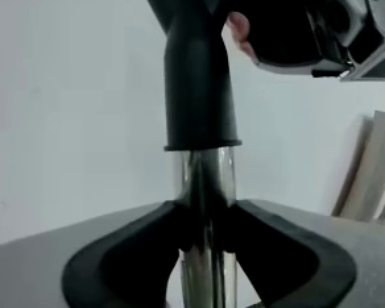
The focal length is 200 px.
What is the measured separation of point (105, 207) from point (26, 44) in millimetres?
332

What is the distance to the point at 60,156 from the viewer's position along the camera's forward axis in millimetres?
330

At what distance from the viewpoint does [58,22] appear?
247 millimetres

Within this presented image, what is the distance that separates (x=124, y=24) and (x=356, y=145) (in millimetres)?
973

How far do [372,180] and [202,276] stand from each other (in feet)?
2.953

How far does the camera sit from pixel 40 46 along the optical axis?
0.825ft

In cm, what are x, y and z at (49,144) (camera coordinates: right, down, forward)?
(-25.1, -0.7, 31.6)

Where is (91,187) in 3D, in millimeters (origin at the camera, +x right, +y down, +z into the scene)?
(-193, 70, 372)

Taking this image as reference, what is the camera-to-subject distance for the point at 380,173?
0.629 metres

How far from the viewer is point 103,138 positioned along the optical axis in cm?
34.7

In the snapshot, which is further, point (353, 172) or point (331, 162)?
point (353, 172)

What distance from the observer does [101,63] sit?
0.298m

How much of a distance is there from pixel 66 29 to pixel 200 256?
0.362 meters

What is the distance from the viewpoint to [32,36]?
0.787 feet

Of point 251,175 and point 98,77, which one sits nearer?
point 98,77

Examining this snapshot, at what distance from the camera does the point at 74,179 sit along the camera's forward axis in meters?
0.355

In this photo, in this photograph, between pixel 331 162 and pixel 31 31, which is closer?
pixel 31 31
